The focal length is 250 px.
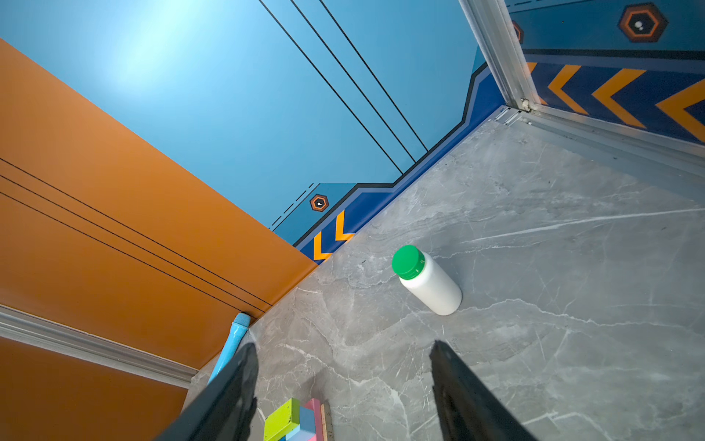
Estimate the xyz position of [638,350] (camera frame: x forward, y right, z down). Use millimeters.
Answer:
(213, 253, 110)

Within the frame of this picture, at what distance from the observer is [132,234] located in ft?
1.884

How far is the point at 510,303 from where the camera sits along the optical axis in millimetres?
299

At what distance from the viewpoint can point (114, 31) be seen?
0.392 meters

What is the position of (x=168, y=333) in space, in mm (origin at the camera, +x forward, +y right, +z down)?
(748, -531, 338)

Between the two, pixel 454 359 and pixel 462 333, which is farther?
pixel 462 333

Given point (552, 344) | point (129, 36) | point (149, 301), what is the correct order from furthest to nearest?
point (149, 301) → point (129, 36) → point (552, 344)

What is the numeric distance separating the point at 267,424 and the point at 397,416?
19.2cm

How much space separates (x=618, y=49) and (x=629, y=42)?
0.017 meters

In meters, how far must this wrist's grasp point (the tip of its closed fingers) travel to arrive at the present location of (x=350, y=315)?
0.401

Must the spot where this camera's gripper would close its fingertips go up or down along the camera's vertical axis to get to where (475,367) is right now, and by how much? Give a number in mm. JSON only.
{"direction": "down", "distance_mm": 117}

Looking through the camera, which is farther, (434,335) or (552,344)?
(434,335)

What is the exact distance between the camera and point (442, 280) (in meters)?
0.315

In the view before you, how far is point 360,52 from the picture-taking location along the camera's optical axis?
0.455 metres

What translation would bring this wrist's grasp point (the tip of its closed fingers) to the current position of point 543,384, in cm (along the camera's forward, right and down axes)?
(14.7, 19.6, 10.6)

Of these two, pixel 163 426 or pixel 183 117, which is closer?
pixel 183 117

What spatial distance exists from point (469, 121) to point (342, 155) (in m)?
0.288

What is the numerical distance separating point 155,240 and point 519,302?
2.368 feet

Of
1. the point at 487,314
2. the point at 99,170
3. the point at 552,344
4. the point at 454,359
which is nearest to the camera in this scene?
the point at 454,359

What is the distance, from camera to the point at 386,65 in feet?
1.544

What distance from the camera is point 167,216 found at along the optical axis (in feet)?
1.851

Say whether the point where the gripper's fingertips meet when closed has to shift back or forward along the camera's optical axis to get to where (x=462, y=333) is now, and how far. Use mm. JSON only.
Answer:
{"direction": "forward", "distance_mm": 223}

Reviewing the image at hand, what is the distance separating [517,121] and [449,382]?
0.518 m

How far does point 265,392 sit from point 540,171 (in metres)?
0.633

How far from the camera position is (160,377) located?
787 mm

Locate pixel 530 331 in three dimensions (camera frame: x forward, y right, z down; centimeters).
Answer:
(27.1, 20.4, 12.1)

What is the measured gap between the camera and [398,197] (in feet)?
1.883
